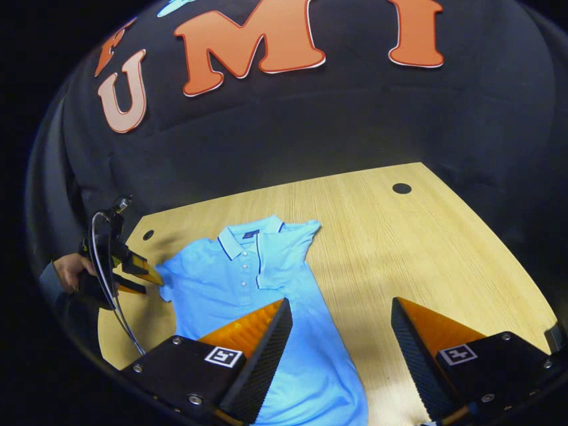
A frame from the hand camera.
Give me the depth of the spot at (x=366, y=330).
Close to 24.3 centimeters.
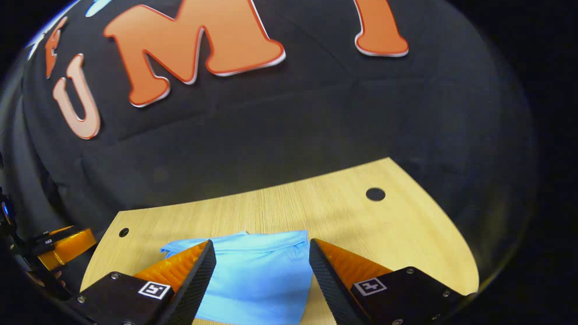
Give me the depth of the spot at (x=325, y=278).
Close to 9.5 centimeters.
